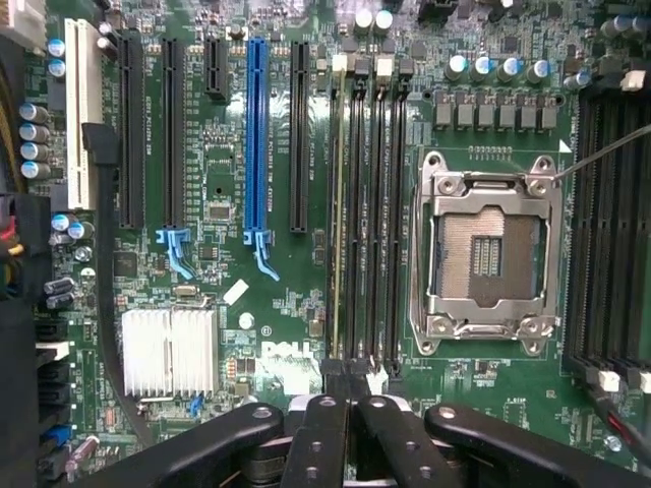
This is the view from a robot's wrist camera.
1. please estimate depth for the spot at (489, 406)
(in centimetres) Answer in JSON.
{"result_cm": 21.1}
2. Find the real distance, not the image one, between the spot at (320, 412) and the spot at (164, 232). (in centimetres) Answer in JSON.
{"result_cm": 12.3}
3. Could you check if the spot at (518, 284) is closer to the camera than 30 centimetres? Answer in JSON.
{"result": true}
